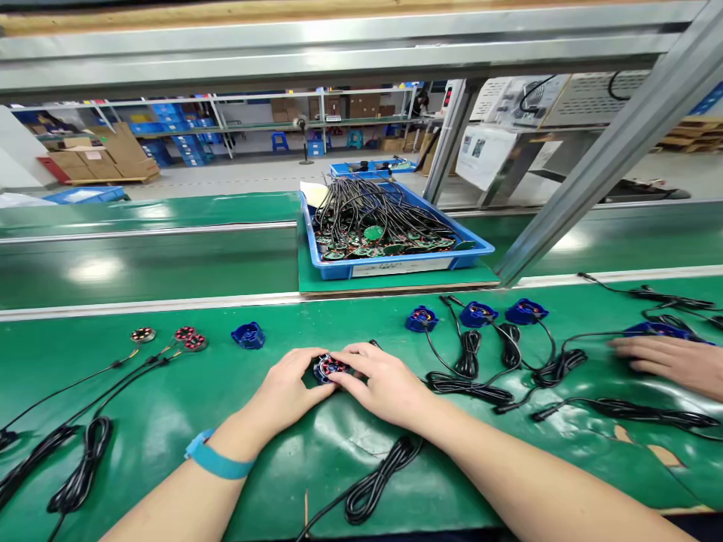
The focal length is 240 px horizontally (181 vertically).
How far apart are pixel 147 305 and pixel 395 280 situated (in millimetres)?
575

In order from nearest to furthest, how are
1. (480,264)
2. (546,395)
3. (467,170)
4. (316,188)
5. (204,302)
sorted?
(546,395) → (204,302) → (480,264) → (316,188) → (467,170)

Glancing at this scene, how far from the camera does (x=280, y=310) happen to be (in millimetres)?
489

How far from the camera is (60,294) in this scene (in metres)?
1.048

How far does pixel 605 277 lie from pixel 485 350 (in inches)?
18.04

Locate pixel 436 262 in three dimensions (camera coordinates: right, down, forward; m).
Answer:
(0.152, -0.025, 0.531)

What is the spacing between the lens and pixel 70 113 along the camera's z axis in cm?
479.9

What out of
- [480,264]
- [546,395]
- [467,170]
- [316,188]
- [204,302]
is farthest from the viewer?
[467,170]

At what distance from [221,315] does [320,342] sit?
0.233 m

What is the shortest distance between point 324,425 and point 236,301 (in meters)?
0.352

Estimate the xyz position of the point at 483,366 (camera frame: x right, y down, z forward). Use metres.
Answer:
(0.192, 0.203, 0.419)

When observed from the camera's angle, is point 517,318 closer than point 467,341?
No

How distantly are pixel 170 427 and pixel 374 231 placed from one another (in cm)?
58.6

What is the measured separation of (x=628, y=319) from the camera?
1.801ft

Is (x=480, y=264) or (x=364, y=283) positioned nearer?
(x=364, y=283)

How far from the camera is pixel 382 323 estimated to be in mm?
478

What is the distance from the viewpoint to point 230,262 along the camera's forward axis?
32.11 inches

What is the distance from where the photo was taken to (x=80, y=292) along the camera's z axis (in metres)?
1.018

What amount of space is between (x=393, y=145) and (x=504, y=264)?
5.300 m

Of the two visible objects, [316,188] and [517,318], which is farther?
[316,188]

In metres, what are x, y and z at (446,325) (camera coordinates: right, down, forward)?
(0.162, 0.142, 0.502)

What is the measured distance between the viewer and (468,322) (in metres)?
0.497

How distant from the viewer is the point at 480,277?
567 millimetres
